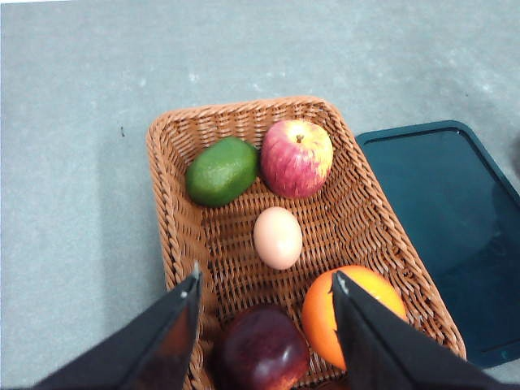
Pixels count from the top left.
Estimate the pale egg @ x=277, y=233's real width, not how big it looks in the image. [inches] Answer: I'd say 1.7 in.
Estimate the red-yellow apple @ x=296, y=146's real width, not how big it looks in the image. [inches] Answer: I'd say 2.6 in.
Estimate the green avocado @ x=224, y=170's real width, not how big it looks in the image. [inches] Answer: I'd say 2.0 in.
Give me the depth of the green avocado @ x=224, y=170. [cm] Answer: 33.6 cm from the camera.
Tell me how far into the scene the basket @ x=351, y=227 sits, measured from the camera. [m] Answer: Maybe 0.353 m.
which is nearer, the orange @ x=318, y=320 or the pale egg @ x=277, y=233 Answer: The nearer one is the orange.
